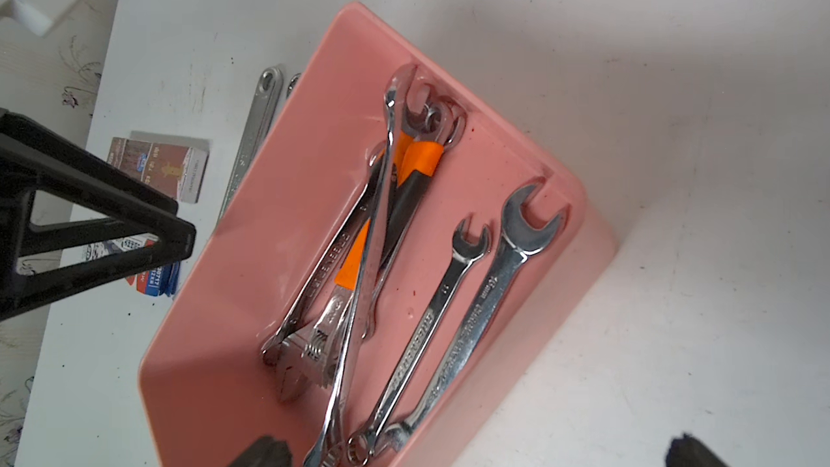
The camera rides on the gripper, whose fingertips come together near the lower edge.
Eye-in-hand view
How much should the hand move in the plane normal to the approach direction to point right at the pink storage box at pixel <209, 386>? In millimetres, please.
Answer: 160 mm left, 125 mm down
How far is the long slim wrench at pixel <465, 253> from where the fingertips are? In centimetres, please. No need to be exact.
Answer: 15 cm
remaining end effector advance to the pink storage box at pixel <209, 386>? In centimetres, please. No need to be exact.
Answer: 14 cm
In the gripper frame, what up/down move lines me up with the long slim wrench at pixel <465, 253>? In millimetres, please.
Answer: 39 mm down
